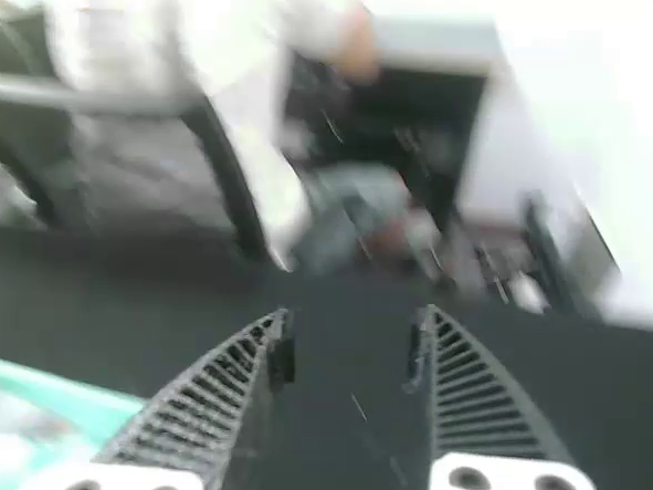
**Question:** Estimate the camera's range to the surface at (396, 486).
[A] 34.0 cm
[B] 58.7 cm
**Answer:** A

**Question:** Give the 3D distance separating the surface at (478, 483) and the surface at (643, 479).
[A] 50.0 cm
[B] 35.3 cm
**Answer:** B

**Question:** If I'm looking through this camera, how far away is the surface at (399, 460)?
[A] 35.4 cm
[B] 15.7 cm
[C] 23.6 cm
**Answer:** A

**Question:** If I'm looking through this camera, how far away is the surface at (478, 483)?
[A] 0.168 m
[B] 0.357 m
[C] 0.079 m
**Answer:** C

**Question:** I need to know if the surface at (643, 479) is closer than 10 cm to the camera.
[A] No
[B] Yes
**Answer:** A

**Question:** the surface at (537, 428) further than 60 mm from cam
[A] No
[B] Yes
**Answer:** B

